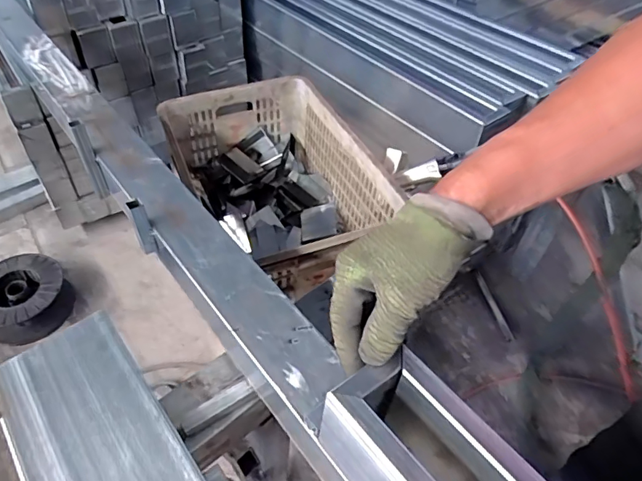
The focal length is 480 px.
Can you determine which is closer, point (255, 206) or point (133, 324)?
point (255, 206)

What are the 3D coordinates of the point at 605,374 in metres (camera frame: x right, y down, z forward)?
(0.746, 0.358, 1.327)

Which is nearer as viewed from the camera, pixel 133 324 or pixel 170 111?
pixel 170 111

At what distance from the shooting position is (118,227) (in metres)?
1.570

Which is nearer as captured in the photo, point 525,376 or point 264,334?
point 264,334

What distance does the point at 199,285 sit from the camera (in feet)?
1.829

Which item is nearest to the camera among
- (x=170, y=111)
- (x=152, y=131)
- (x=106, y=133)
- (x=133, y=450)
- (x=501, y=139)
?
(x=501, y=139)

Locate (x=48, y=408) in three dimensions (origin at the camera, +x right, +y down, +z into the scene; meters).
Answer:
(-0.297, 0.183, 0.489)

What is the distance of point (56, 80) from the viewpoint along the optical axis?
864 millimetres

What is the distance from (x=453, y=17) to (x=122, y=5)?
84.9 cm

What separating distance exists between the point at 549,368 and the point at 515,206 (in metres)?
1.129

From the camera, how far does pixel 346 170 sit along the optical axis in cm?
102.2

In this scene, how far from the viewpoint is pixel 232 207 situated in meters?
1.088

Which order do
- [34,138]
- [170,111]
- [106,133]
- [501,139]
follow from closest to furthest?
[501,139]
[106,133]
[170,111]
[34,138]

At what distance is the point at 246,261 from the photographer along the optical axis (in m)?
0.587

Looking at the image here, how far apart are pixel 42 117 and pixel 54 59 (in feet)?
1.261

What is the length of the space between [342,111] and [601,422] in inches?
46.06

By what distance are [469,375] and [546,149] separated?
41.75 inches

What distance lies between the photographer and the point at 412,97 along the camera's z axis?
160.3 centimetres

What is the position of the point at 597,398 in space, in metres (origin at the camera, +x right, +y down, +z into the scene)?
(0.710, 0.410, 1.295)

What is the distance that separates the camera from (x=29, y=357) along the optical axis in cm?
52.6

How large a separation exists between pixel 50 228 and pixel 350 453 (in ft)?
4.915

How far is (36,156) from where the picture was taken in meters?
1.285
